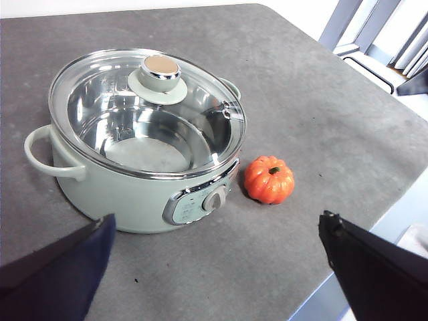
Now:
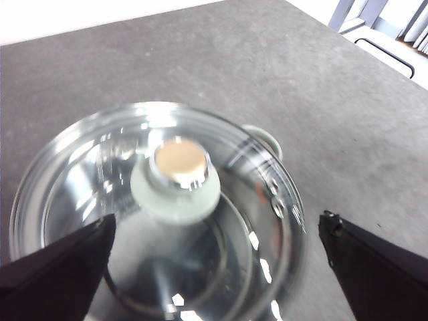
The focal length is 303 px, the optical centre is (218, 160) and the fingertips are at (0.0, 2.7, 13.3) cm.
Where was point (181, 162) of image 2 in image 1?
[161, 66]
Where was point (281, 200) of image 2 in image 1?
[230, 112]
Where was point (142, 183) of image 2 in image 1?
[136, 81]
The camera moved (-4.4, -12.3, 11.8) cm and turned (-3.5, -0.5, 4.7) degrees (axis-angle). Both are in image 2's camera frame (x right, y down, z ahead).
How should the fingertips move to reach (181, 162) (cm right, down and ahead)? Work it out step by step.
Match in image 1: (161, 66)
Lens distortion: small
With the camera's turn undone = (161, 66) rotated by (3.5, 0.5, -4.7) degrees = (154, 51)
Disparity in y = 51 - 162 = -111 px
Pixels from centre = 51 - 160 = -109 px
Depth = (focal length * move down - pixels from centre * move ahead) / disparity = (303 * (-12.3) - (-109) * 11.8) / (-111) = (-3726.9 - (-1286.2)) / (-111) = -2440.7 / (-111) = 22.0 cm
Right of the camera = (x - centre x) * depth / focal length = (181 - 218) * 22.0 / 303 = -2.7 cm
Down from the camera = (y - centre y) * depth / focal length = (162 - 160) * 22.0 / 303 = 0.1 cm
Offset = (right, down, depth) - fingertips = (-2.7, 0.1, 22.0) - (0.0, 2.7, 13.3) = (-2.7, -2.6, 8.7) cm
Between the fingers? no
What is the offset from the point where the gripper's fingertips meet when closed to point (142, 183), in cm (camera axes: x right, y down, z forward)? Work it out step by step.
Match in image 1: (136, 81)
Lens distortion: small
With the camera's turn undone = (136, 81) rotated by (3.5, 0.5, -4.7) degrees = (130, 68)
Disparity in y = 68 - 183 = -115 px
Pixels from centre = 68 - 160 = -92 px
Depth = (focal length * move down - pixels from centre * move ahead) / disparity = (303 * (-12.3) - (-92) * 11.8) / (-115) = (-3726.9 - (-1085.6)) / (-115) = -2641.3 / (-115) = 23.0 cm
Right of the camera = (x - centre x) * depth / focal length = (142 - 218) * 23.0 / 303 = -5.8 cm
Down from the camera = (y - centre y) * depth / focal length = (183 - 160) * 23.0 / 303 = 1.7 cm
Offset = (right, down, depth) - fingertips = (-5.8, 1.7, 23.0) - (0.0, 2.7, 13.3) = (-5.8, -1.0, 9.7) cm
Between the fingers? no
